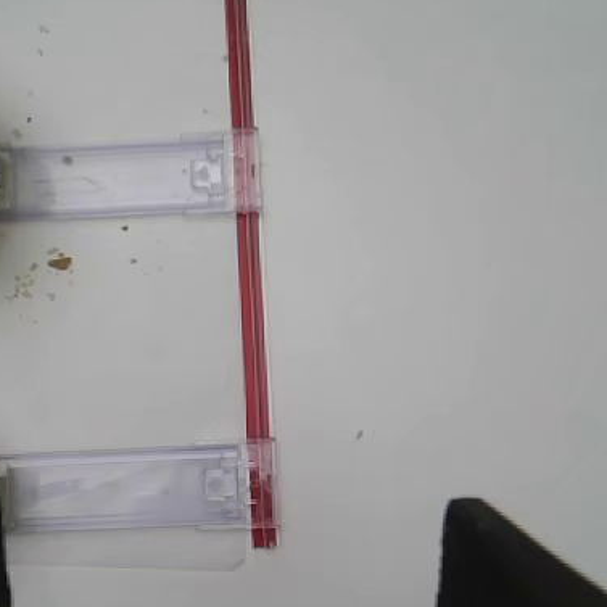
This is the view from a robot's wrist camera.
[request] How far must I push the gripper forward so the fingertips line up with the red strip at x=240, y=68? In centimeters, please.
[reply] 29.4 cm.
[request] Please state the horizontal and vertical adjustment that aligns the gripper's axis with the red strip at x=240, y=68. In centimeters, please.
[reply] 0.9 cm to the right, then 5.7 cm up.
